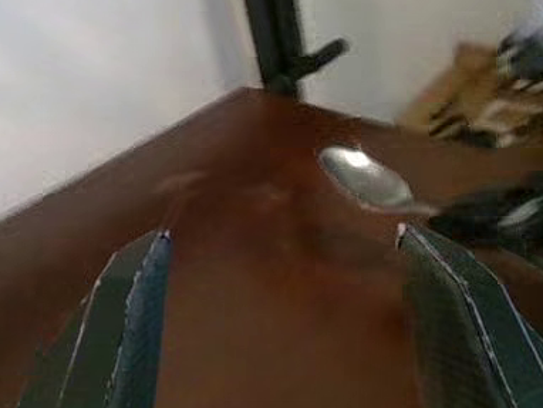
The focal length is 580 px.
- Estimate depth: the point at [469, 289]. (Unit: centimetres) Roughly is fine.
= 9
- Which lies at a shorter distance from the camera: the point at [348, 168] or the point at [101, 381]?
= point at [101, 381]
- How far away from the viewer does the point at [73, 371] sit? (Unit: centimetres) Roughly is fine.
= 7
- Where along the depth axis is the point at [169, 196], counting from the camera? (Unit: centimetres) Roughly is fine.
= 50
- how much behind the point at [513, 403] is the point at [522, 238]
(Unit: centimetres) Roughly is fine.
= 23
